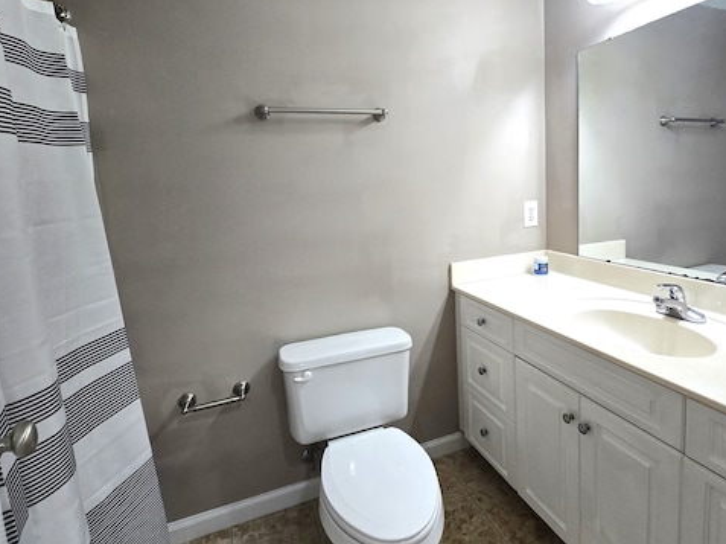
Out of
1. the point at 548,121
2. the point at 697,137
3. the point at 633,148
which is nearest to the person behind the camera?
the point at 697,137

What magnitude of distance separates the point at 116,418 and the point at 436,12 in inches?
70.8

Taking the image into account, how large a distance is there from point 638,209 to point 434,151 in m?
0.84

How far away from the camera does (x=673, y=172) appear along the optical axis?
1.39m

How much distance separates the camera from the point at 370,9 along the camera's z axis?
5.00 ft

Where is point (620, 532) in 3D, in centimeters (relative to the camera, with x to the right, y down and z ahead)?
(69, 69, 111)

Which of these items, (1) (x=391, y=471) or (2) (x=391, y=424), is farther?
(2) (x=391, y=424)

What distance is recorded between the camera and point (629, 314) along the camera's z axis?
4.46 feet

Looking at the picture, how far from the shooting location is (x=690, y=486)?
35.2 inches

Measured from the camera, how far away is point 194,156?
1458 mm

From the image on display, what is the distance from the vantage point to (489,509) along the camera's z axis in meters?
1.67

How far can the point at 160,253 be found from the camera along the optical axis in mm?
1491

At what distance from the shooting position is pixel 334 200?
1612mm

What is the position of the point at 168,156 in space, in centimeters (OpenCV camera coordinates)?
(-63, -39, 144)

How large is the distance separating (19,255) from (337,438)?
111cm

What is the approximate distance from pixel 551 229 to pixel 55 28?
6.31 ft

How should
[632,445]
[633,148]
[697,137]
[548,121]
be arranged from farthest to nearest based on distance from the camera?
[548,121] → [633,148] → [697,137] → [632,445]

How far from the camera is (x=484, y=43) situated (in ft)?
5.51

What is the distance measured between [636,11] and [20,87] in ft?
6.22

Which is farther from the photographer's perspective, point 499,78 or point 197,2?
point 499,78

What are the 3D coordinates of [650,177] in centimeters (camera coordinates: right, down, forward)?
(110, -36, 148)

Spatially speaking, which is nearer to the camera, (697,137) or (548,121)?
(697,137)

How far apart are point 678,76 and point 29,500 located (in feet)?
7.16
